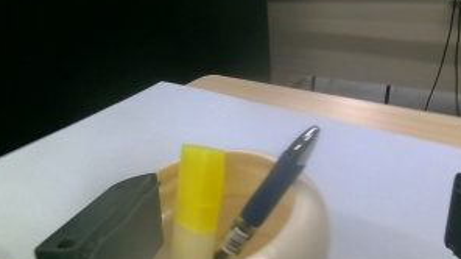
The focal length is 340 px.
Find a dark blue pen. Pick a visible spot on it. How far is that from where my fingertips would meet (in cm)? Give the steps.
Where the fingertips would meet: pixel (300, 186), depth: about 11.2 cm
Dark blue pen: pixel (267, 192), depth: about 14.6 cm
Ahead = object depth - fingertip depth = 14.6 - 11.2 = 3.4 cm
Right of the fingertips: about -1.2 cm
Down from the fingertips: about 0.5 cm
Distance = sqrt(ahead^2 + right^2 + down^2) = sqrt(3.4^2 + (-1.2)^2 + 0.5^2) = 3.6 cm
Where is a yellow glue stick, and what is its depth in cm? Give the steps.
Pixel: (201, 209)
Edge pixels: (175, 208), (220, 213)
Size in the image = sqrt((220 - 175)^2 + (213 - 208)^2) = 45 px
Physical size: about 2.2 cm
Distance = focal length * physical size / size in the image = 340 * 2.2 / 45 = 16.6 cm
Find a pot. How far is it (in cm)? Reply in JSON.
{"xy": [287, 245], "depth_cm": 12.1}
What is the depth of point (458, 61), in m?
1.240
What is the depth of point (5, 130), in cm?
65.2
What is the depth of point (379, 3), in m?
1.271
